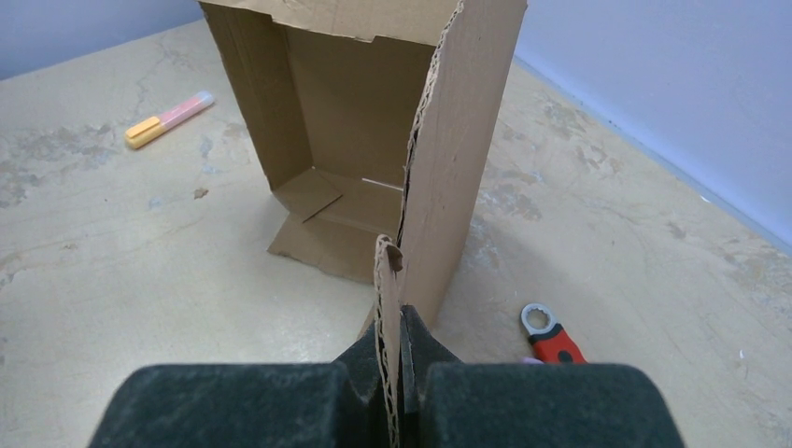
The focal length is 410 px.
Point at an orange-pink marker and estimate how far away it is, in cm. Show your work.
Position in the image: (161, 123)
Edge pixels: (127, 142), (209, 93)
Apparent span = √((209 − 127)² + (142 − 93)²) = 96 px
True span ≈ 11.9 cm
Distance from the camera = focal length × true span / apparent span = 410 × 11.9 / 96 = 50.8 cm
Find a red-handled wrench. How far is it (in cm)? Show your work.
Position in the image: (557, 350)
Edge pixels: (534, 350), (562, 329)
Apparent span = √((562 − 534)² + (350 − 329)²) = 35 px
True span ≈ 3.2 cm
Distance from the camera = focal length × true span / apparent span = 410 × 3.2 / 35 = 37.5 cm
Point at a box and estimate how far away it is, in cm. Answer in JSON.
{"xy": [367, 78], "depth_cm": 33.9}
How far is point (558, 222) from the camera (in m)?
0.444
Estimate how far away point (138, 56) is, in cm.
59.8
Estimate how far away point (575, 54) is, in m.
0.564
